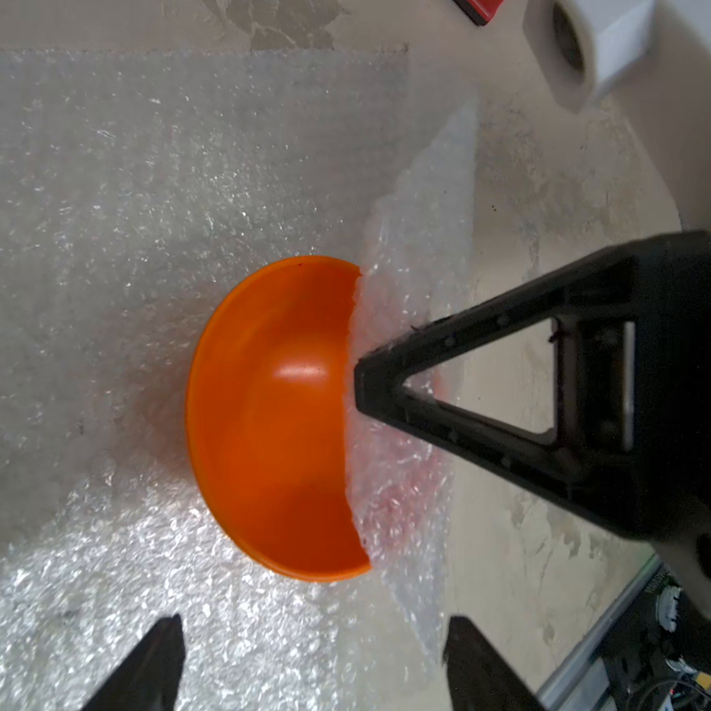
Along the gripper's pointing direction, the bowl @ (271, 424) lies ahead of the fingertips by 8.7 centimetres.
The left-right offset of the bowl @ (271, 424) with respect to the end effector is 2.1 centimetres to the left.
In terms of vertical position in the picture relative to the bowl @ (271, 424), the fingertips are further down.
